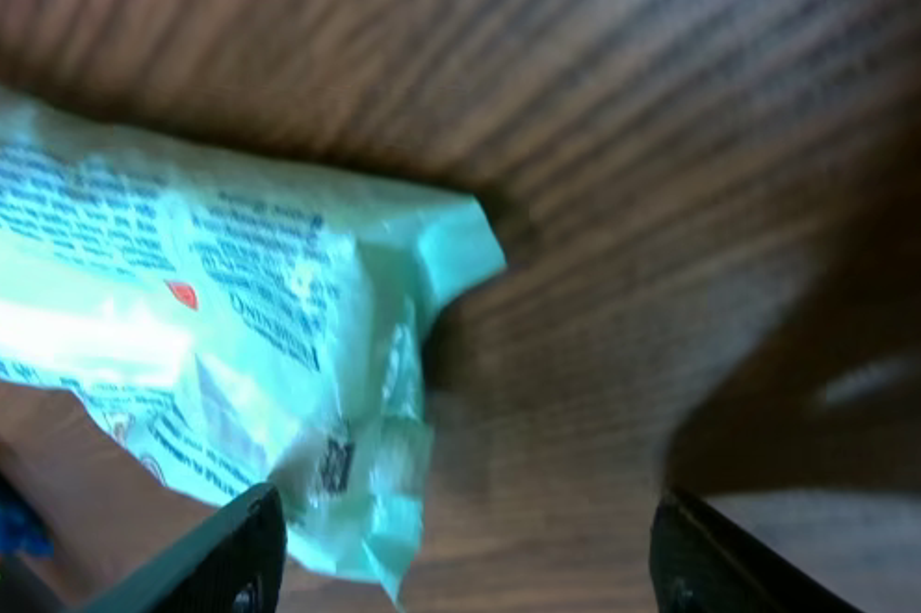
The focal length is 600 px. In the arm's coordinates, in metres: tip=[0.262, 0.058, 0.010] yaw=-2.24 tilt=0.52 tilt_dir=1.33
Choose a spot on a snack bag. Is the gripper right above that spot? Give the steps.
Snack bag: at (199, 283)
Where the gripper would land: (518, 426)
Offset right in the image ~ -0.042 m
Offset up in the image ~ 0.034 m
Image right, in the arm's axes = (cos(yaw), sin(yaw)) = (cos(-2.24), sin(-2.24)) = (-0.620, -0.784)
Image up, in the arm's axes = (-sin(yaw), cos(yaw)) = (0.784, -0.620)
Move = offset right * image right + offset up * image up = -0.042 * (-0.620, -0.784) + 0.034 * (0.784, -0.620) = (0.053, 0.012) m
New position = tip + move = (0.262, 0.058) + (0.053, 0.012) = (0.315, 0.070) m
Distance to move = sqrt(0.053**2 + 0.012**2) = 0.054 m
Lined up (within 0.02 m)? 0.054 >= 0.02, so no
